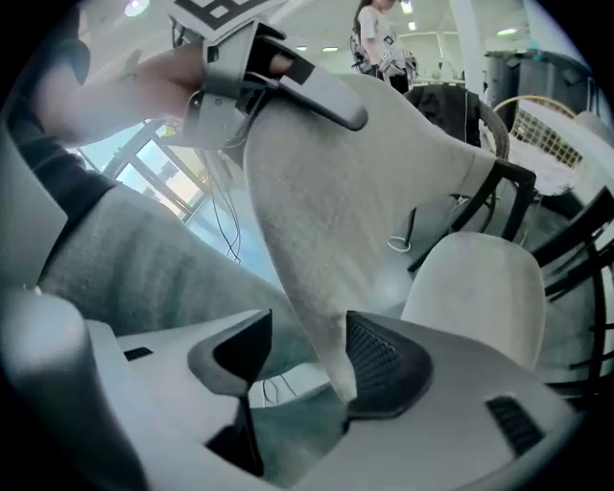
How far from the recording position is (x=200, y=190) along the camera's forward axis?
3301mm

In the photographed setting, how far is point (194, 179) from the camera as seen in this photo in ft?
10.140

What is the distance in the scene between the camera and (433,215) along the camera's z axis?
73.7 cm

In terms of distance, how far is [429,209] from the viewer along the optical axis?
765 mm

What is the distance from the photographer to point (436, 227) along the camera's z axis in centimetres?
69.9

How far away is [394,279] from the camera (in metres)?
0.700

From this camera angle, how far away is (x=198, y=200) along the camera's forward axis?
332.3cm

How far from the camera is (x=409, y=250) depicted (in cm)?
72.7
